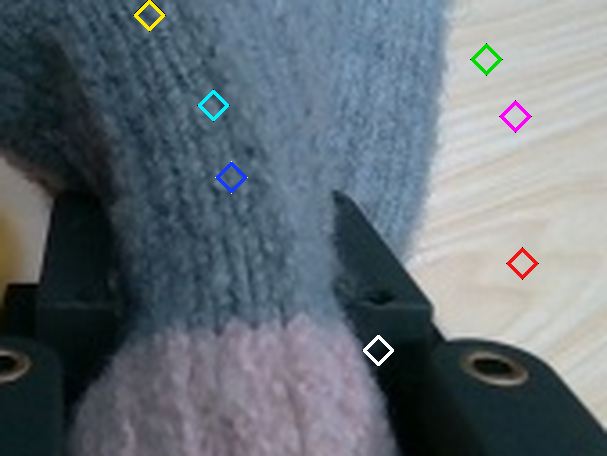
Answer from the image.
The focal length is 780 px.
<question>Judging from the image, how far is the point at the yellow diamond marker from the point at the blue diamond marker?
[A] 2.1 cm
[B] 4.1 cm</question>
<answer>[A] 2.1 cm</answer>
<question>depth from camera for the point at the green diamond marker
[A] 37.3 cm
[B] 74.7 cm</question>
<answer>[A] 37.3 cm</answer>
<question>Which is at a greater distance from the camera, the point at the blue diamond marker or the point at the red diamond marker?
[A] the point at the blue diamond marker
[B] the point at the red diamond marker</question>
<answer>[B] the point at the red diamond marker</answer>
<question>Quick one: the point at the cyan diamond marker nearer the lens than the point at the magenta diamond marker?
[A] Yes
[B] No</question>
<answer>[A] Yes</answer>
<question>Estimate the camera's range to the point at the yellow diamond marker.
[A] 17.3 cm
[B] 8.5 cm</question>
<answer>[B] 8.5 cm</answer>
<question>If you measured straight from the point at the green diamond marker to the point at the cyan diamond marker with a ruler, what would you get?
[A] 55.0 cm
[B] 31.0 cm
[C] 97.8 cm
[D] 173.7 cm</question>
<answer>[B] 31.0 cm</answer>
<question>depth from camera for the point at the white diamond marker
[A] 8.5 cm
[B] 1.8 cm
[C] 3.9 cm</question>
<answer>[A] 8.5 cm</answer>
